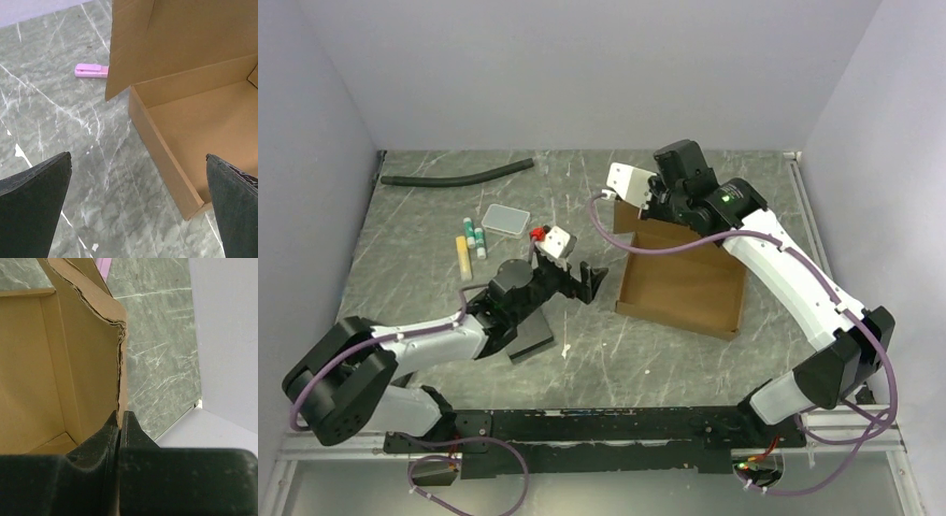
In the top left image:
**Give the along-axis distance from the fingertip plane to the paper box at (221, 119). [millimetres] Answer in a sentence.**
The remaining forward travel before the fingers are even with the paper box at (221, 119) is 179 mm.

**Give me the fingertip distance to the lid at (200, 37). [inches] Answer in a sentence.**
The distance from the fingertips to the lid at (200, 37) is 8.1 in.

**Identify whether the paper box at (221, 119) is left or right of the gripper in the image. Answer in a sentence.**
To line up with the paper box at (221, 119), the gripper must shift right.

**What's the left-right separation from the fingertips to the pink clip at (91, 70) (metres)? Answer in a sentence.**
The side-to-side move that centers the gripper on the pink clip at (91, 70) is 0.092 m to the left.

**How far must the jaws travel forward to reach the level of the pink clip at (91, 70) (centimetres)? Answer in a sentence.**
Only counting the approach direction, the pink clip at (91, 70) is forward of the fingertip plane by 24.8 cm.

